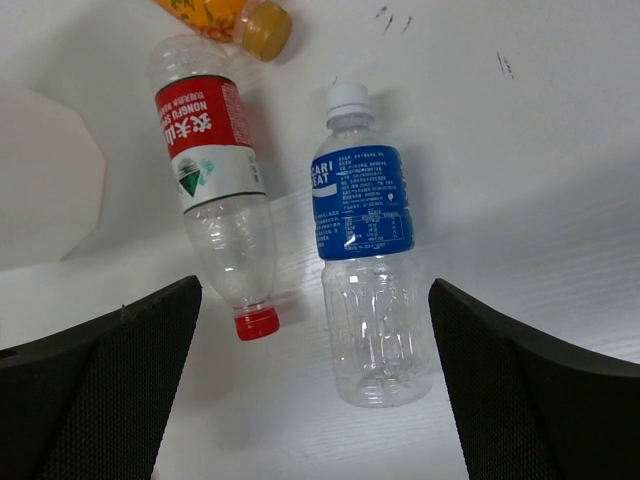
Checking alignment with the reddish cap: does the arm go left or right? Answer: left
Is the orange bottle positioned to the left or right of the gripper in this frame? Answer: left
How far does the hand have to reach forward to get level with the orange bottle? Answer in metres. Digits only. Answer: 0.218
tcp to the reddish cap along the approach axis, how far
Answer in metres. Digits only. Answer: 0.053
